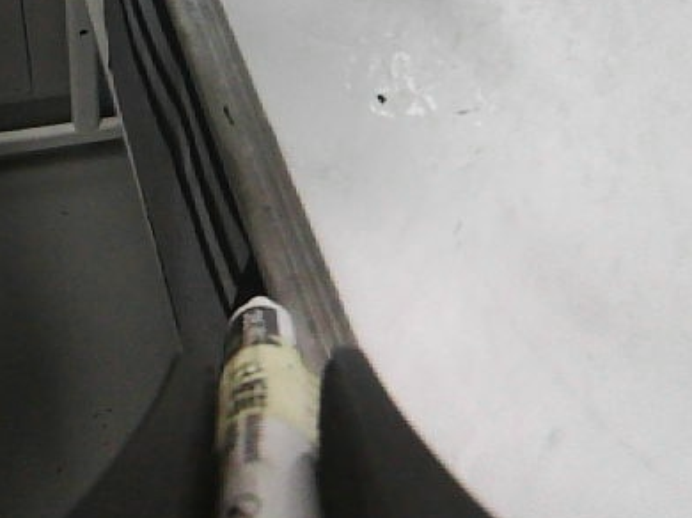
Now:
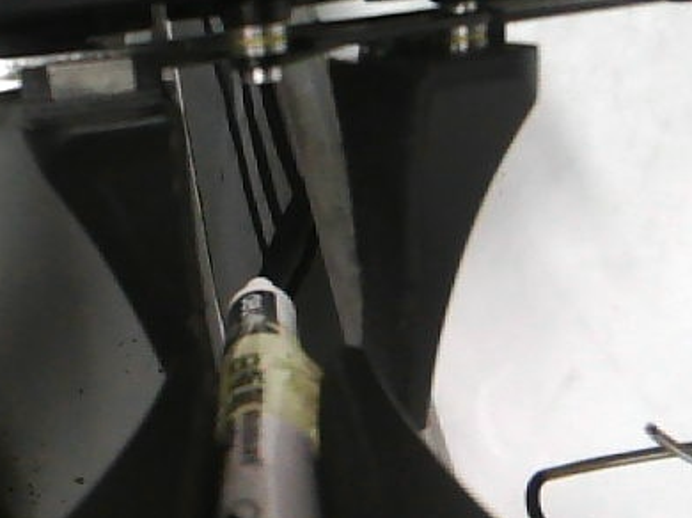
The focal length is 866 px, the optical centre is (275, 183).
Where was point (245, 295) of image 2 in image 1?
moved
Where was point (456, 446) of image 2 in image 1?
out of view
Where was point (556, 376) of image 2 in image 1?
[537, 438]
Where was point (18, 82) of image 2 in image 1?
moved
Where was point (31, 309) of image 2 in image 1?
out of view
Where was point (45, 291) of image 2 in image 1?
[11, 371]
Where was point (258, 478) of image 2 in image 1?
moved
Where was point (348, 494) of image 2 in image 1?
on the gripper
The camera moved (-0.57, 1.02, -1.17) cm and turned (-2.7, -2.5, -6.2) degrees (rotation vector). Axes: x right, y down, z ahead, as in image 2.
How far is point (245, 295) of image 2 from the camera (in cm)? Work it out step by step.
Same point in image 1: it moved, so can't triangulate
Depth by eye: about 13.0 cm
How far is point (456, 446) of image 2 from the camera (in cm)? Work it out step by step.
Same point in image 1: out of view, so can't triangulate
Depth by eye: about 24.6 cm
